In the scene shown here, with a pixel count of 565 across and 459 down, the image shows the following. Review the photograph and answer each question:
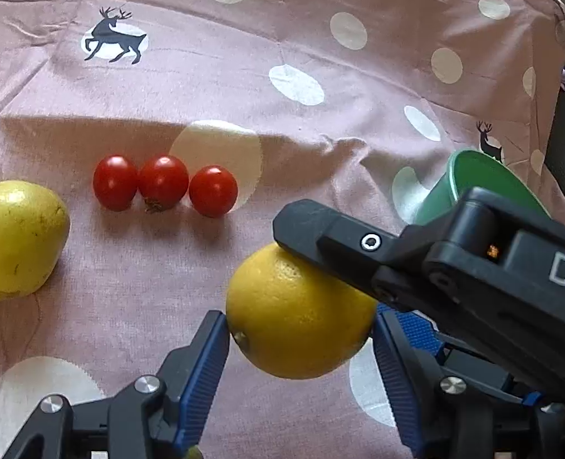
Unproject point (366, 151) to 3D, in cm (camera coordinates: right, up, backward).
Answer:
(6.5, 6.2, -25.8)

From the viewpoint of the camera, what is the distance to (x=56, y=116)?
16.6cm

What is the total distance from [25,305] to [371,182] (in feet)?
0.770

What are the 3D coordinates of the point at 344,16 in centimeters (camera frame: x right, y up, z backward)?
(8.5, 31.4, -42.6)

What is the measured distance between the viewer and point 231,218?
21.7 centimetres

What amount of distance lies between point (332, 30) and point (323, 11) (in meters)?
0.034

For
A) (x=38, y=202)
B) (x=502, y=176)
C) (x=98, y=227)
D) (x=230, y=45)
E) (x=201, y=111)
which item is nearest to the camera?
(x=38, y=202)

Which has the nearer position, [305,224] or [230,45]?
[305,224]

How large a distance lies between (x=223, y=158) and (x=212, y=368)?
153mm

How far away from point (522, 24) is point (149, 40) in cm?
62.7

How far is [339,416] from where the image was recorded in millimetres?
165

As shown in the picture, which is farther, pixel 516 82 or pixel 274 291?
pixel 516 82

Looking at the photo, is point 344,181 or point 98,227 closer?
point 98,227

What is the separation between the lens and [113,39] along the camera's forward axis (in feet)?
0.818

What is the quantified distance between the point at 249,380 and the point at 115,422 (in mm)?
111

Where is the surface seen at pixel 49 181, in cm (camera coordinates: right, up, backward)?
(-13.8, 2.8, -16.6)

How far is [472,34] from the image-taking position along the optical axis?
1.544 feet

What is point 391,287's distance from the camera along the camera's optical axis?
0.073m

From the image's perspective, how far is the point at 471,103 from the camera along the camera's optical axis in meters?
0.496

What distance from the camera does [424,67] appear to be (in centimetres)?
48.1

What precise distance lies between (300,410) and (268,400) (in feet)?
0.061

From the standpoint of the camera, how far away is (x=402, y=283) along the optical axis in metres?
0.070

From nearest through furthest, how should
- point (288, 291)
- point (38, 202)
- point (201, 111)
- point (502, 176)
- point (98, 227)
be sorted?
point (288, 291) < point (38, 202) < point (98, 227) < point (201, 111) < point (502, 176)
